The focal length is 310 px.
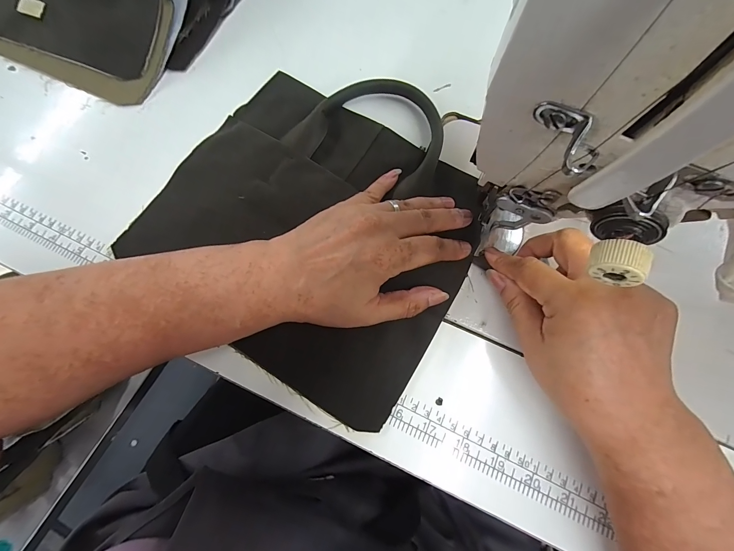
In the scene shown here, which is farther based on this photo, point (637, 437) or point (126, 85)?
point (126, 85)

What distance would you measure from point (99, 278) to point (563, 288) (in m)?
0.27

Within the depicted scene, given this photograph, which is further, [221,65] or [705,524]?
[221,65]

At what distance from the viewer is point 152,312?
0.18 meters

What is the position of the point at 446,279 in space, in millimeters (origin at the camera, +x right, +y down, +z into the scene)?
(62, 3, 244)

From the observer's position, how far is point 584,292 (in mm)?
175

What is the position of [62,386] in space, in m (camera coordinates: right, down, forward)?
(-0.169, 0.062, 0.174)

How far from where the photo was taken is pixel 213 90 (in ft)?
1.06

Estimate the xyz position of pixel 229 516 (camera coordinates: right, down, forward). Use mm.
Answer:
(-85, 147, 192)

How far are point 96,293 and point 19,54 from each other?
1.059 ft

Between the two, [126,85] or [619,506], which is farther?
[126,85]

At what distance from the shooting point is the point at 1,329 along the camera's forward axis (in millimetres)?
157

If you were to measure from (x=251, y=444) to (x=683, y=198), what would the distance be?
352 millimetres

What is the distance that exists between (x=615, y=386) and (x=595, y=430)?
0.03 m

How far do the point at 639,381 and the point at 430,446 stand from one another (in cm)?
13.0

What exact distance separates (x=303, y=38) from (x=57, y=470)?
670 millimetres

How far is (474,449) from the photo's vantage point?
21.7 centimetres

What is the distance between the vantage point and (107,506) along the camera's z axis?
30.7 cm

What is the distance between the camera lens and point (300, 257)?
0.671ft

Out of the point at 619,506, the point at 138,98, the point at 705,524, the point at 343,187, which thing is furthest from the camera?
the point at 138,98

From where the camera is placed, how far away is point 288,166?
0.27 m

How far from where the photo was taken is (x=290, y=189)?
0.26 metres

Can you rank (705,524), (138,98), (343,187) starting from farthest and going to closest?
1. (138,98)
2. (343,187)
3. (705,524)
